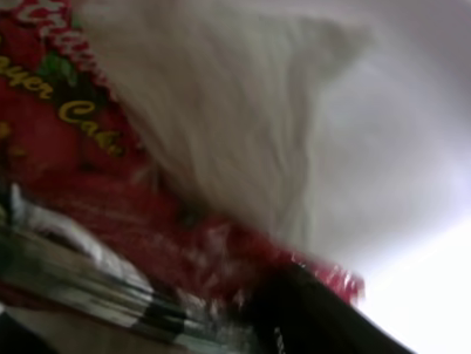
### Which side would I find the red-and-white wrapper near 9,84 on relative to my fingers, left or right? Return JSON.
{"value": "left"}

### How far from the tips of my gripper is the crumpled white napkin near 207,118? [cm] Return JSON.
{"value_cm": 4.1}

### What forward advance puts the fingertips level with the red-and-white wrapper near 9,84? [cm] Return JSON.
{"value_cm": 1.4}

